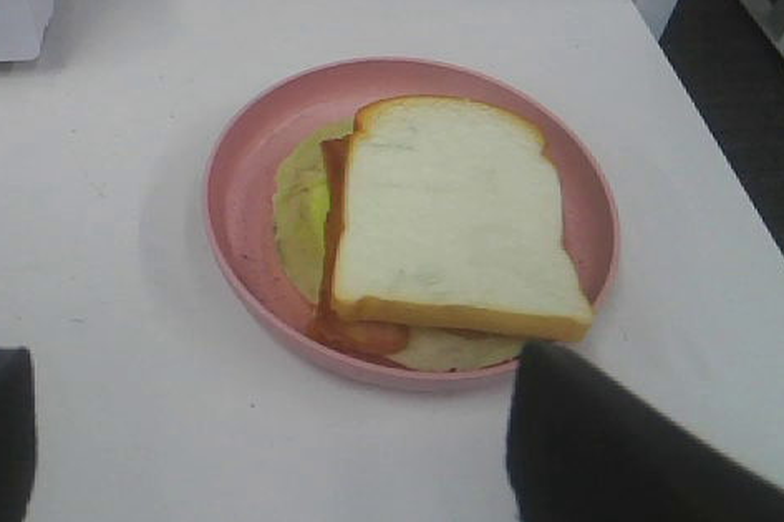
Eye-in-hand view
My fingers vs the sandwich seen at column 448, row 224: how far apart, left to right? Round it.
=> 3 inches to the right.
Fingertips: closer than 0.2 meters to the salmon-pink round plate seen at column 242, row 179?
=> No.
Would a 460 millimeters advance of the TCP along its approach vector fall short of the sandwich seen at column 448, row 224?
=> No.
